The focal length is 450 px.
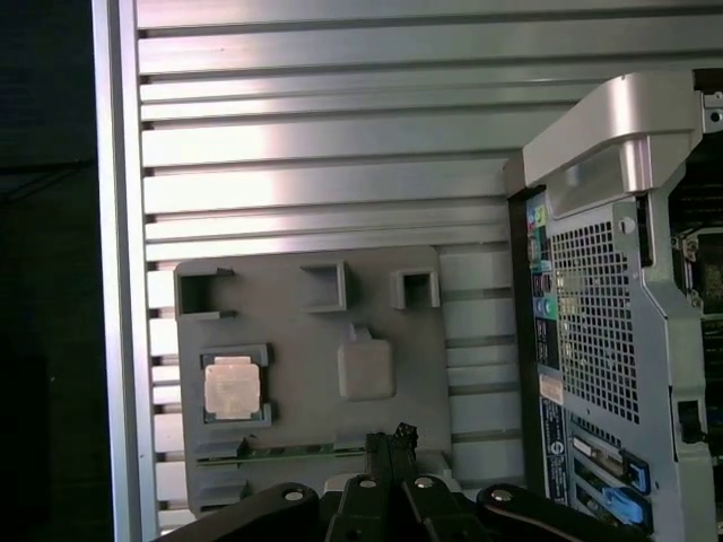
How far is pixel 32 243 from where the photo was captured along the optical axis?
1205 mm

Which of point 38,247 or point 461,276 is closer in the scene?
point 461,276

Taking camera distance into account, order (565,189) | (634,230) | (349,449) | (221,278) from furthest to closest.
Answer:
(221,278), (349,449), (565,189), (634,230)

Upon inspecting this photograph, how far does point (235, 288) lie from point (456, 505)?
11.61 inches

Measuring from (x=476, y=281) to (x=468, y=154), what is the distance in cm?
10.9

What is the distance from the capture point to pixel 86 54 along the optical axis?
4.012 feet

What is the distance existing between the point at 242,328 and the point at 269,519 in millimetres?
276

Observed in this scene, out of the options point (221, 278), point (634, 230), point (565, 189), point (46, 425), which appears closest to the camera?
point (634, 230)

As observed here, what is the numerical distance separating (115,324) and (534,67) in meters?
0.418

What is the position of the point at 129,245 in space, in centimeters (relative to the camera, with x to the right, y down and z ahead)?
(-19.6, -2.7, 37.7)

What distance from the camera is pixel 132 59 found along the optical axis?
0.378m

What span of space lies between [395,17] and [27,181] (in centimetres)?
114.0

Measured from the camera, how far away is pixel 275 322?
0.368 meters

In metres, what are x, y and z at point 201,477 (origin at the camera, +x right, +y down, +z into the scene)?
(-0.129, 0.163, 0.361)

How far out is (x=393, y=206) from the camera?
14.93 inches

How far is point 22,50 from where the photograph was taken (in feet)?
4.032

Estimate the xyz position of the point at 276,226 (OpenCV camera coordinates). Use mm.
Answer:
(-70, -43, 377)

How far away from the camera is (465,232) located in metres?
0.379

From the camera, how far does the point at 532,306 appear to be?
36.0 cm

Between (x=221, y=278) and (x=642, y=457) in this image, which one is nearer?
(x=642, y=457)

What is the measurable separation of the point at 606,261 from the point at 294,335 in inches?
9.15

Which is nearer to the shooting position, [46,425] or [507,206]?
[507,206]

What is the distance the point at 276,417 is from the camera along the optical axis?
365mm
